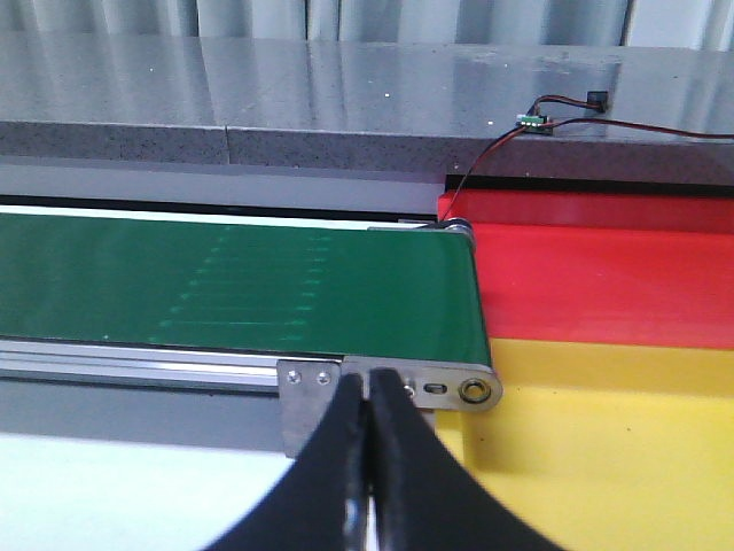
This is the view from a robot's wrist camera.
Operator: is the surface at 86,522 closer than 21 in to the camera
Robot: yes
Operator: Which is farther from the spot the photo was taken from, the surface at 423,206 or the surface at 702,312?
Robot: the surface at 423,206
Operator: What is the range offset of the surface at 383,22 behind the surface at 487,184? Measure in inches.
Robot: about 20.6 in
Operator: What's the distance from my viewpoint to the surface at 593,515? Measure in inches.
Robot: about 11.2 in
Operator: Estimate depth: the surface at 270,451. Measure in inches.
Robot: about 12.8 in
Operator: Compute the norm of the vector from the surface at 383,22 to the surface at 270,451. Measure in inches.
Robot: about 37.7 in
Operator: Please estimate how far the surface at 487,184 lies from the surface at 702,312. Measure in inches.
Robot: about 8.7 in
